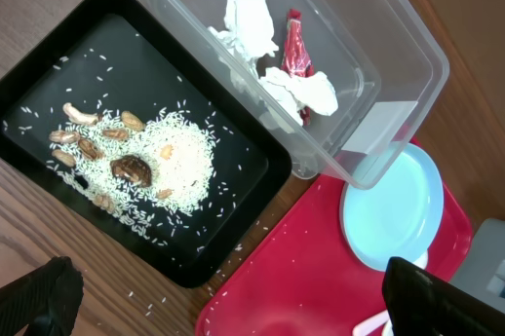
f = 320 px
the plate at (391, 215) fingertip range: 44.0 cm
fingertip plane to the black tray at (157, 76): 27.4 cm
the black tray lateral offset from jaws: Left by 8.1 cm
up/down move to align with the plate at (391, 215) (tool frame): Down by 20.4 cm
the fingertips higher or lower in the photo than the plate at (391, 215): Lower
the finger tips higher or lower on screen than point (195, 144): Lower
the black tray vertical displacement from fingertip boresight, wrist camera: Up by 0.5 cm
